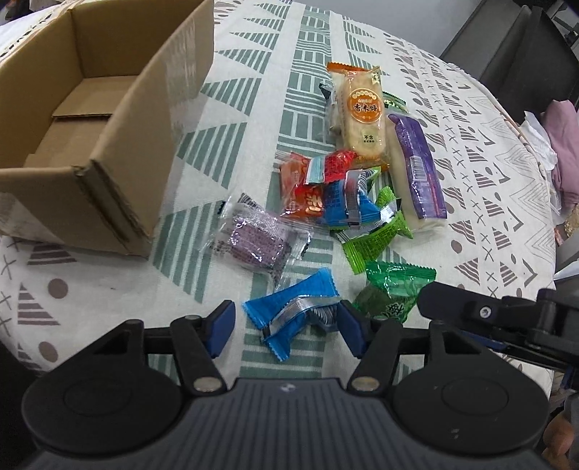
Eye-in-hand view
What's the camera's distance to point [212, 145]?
Maybe 7.9 in.
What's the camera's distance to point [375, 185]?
Maybe 8.0 in.
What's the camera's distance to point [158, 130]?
Maybe 4.8 in.
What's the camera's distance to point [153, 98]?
Maybe 4.1 in.
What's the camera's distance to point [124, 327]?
Maybe 3.2 in.
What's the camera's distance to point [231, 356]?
Maybe 5.9 in.
